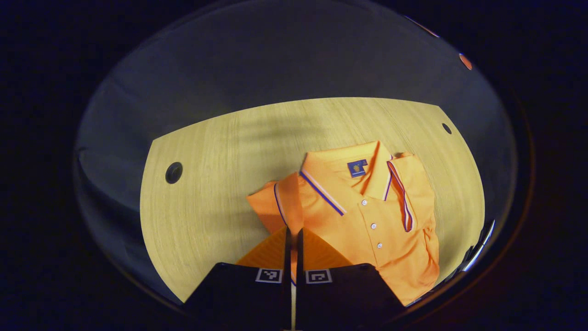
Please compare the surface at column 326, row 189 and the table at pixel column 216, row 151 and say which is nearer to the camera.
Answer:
It's the surface at column 326, row 189.
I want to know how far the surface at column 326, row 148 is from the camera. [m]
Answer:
0.27 meters or so.
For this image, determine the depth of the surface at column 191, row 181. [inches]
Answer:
That's 10 inches.
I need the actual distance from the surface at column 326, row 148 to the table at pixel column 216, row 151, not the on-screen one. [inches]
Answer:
Roughly 9 inches.
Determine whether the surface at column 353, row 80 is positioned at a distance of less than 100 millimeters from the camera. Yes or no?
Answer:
no
